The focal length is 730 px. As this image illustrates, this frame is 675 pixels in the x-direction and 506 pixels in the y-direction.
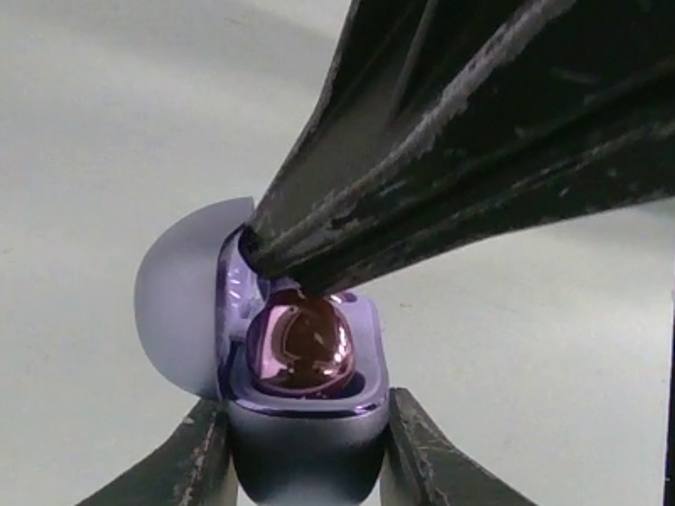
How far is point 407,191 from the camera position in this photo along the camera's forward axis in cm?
10.3

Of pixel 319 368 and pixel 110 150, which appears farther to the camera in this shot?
pixel 110 150

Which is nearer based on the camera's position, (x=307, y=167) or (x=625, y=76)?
(x=625, y=76)

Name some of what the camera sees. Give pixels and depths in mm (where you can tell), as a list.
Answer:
- purple charging case (304, 454)
- glossy purple earbud (299, 348): 118 mm

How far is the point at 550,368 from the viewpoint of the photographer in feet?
1.537

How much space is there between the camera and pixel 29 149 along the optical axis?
49.2 centimetres

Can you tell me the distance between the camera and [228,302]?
12.0 cm

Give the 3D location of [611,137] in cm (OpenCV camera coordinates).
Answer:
(3.3, -1.4, 8.9)

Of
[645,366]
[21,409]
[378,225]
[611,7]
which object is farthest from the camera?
[645,366]

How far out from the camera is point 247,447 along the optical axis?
0.114 metres

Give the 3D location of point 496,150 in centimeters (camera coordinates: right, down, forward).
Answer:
(2.1, -1.3, 9.6)

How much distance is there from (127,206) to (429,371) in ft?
0.734

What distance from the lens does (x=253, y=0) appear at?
0.641 metres

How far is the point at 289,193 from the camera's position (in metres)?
0.122

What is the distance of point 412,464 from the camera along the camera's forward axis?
95mm

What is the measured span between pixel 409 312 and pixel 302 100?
203mm

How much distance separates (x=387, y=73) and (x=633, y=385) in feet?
1.377
